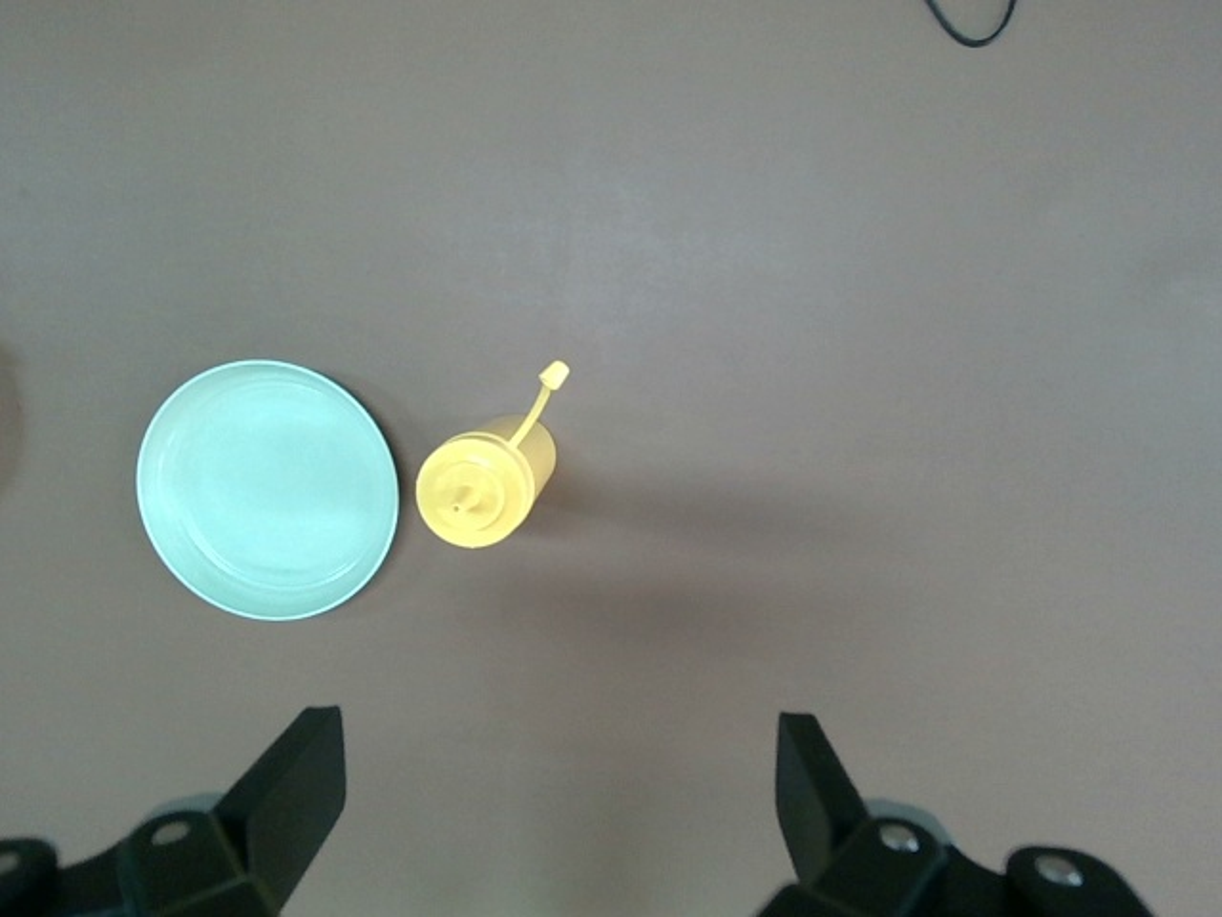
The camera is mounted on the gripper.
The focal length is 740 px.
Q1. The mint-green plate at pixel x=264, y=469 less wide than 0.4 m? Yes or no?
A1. Yes.

